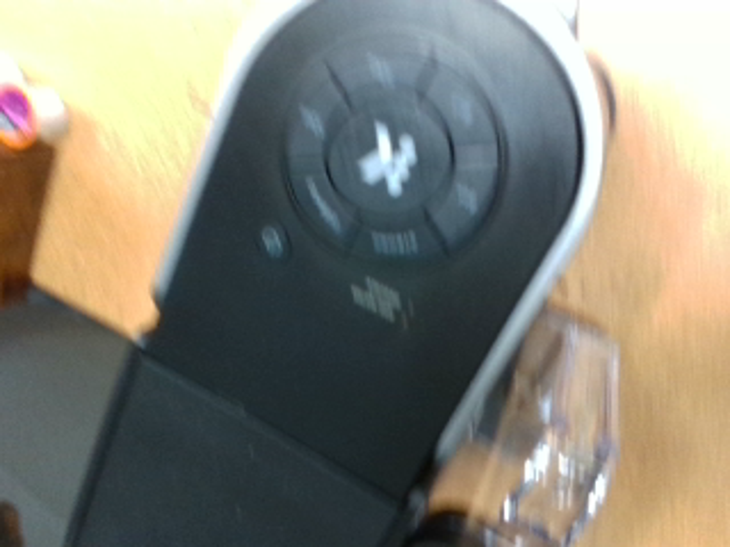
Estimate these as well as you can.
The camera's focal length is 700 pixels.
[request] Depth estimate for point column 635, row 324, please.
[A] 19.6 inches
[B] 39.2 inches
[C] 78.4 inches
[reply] [A] 19.6 inches
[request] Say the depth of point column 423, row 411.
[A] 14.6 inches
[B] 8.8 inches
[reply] [B] 8.8 inches
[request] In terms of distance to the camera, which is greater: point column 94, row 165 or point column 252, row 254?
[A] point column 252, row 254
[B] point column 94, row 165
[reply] [B] point column 94, row 165
